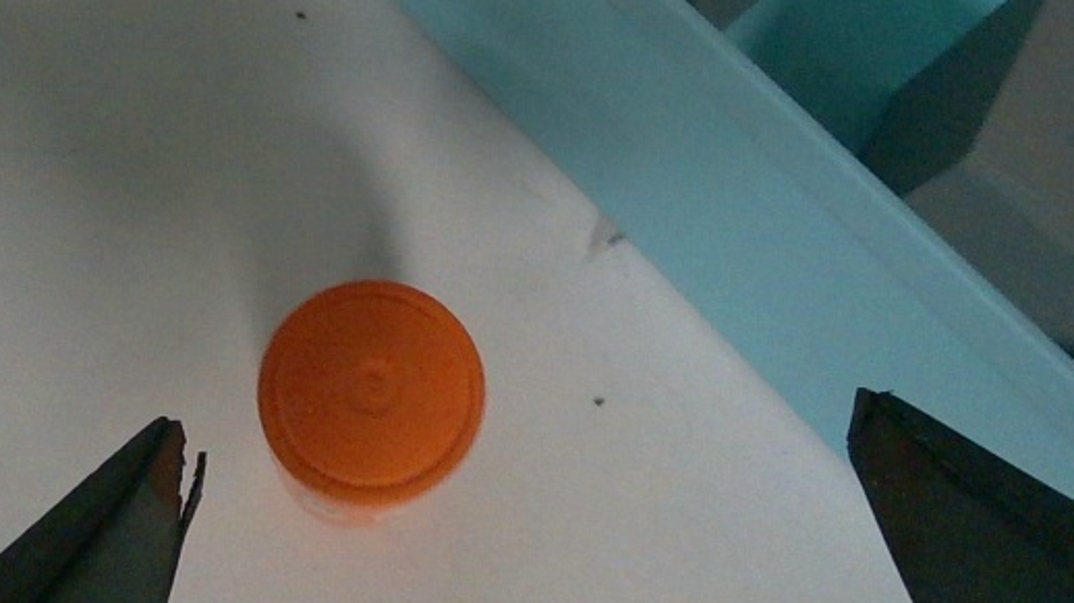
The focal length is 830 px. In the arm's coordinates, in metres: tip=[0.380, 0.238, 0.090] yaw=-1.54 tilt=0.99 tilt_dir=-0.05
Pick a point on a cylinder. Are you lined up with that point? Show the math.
Cylinder: at (372, 396)
Where the gripper would land if it went straight down: (415, 505)
Gap right in the picture ≈ -0.009 m
Gap up in the picture ≈ 0.020 m
Picture right, in the arm's axes = (cos(yaw), sin(yaw)) = (cos(-1.54), sin(-1.54)) = (0.031, -1.000)
Picture up, in the arm's axes = (-sin(yaw), cos(yaw)) = (1.000, 0.031)
Move = gap right × picture right + gap up × picture up = -0.009 × (0.031, -1.000) + 0.020 × (1.000, 0.031) = (0.020, 0.010) m
New position = tip + move = (0.380, 0.238) + (0.020, 0.010) = (0.400, 0.248) m
Length of the move = √(0.020² + 0.010²) = 0.022 m
Lined up (within 0.02 m)? 0.022 ≥ 0.02, so no
